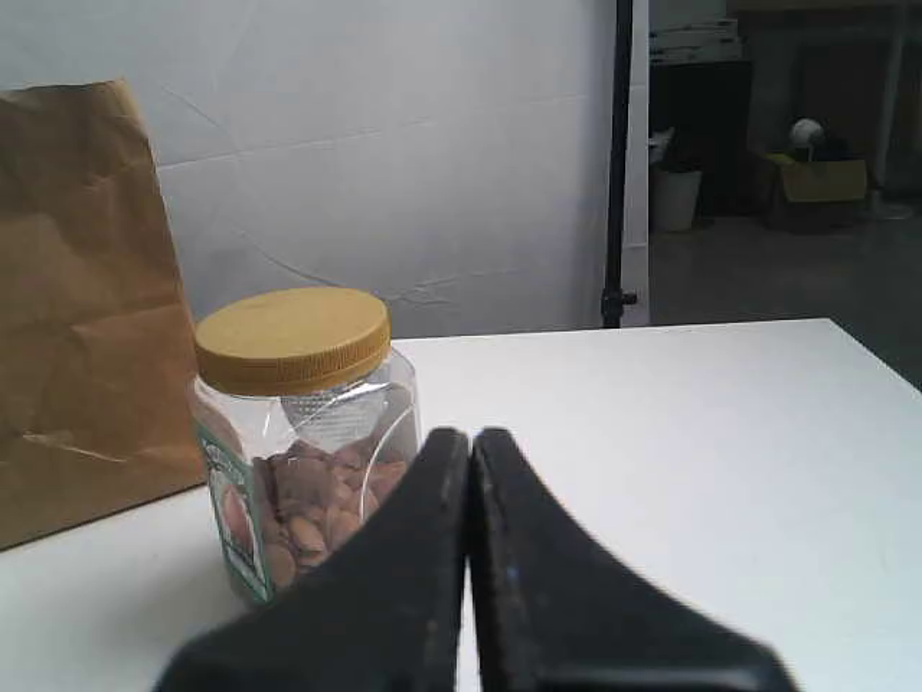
the brown paper bag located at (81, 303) depth along approach from the gripper tips (meters)	0.307
sideways offset of the brown paper bag from fingertips (meters; positive means right)	-0.225
